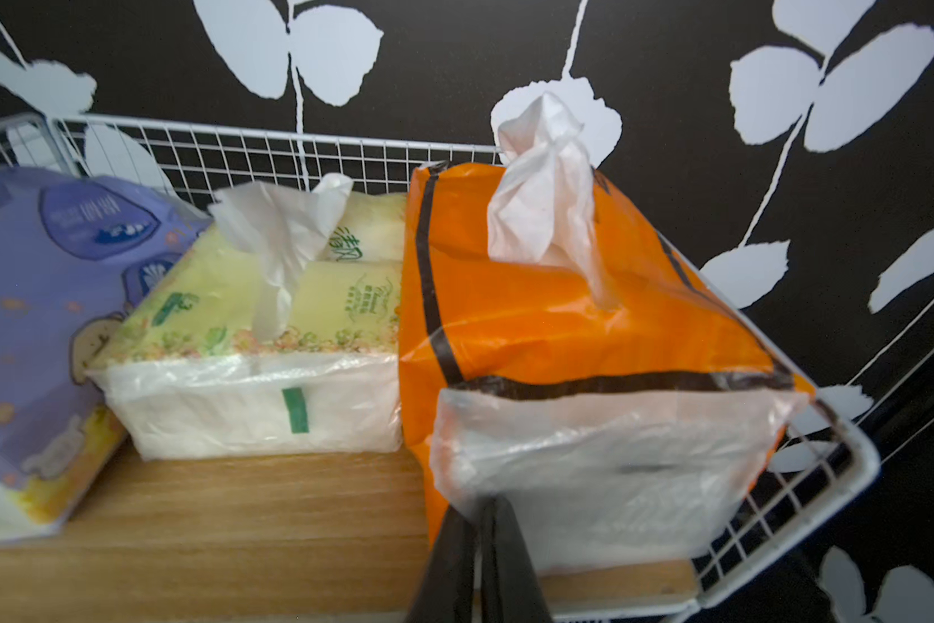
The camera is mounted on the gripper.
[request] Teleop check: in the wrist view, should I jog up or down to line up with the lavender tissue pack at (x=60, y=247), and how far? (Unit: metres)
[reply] up by 0.043
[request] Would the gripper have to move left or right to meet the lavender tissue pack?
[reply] left
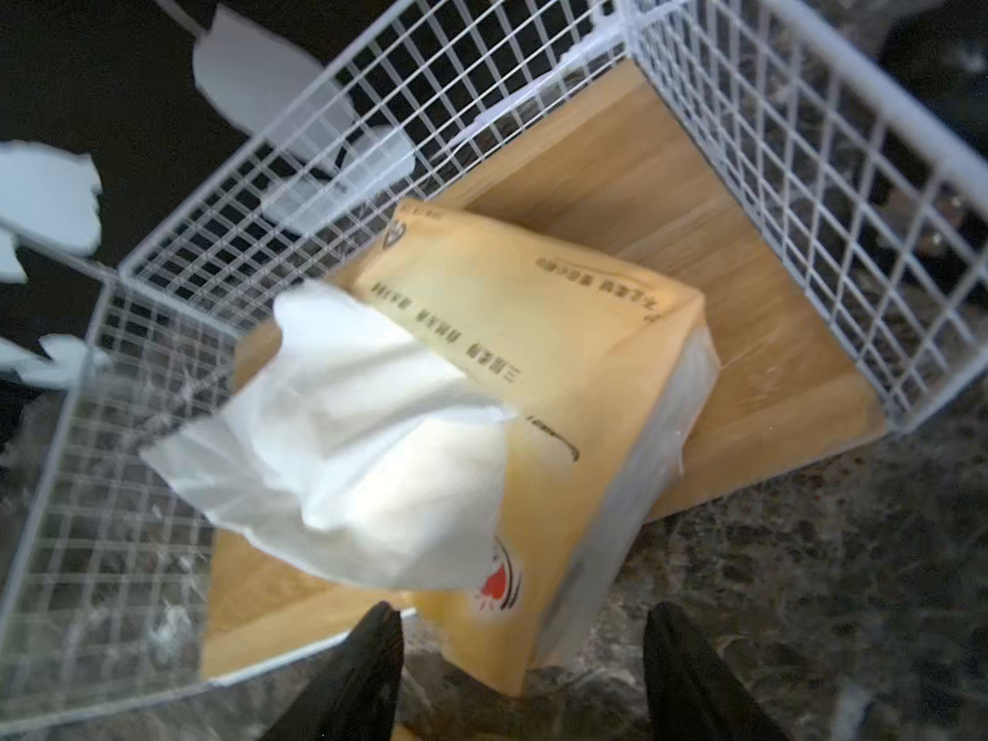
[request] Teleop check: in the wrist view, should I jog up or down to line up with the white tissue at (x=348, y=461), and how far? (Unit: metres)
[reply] up by 0.020
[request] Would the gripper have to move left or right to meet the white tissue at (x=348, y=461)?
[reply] left
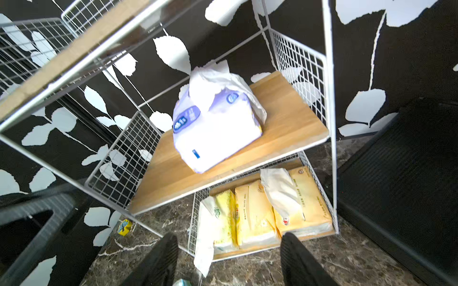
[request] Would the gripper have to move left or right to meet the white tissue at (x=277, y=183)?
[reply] right
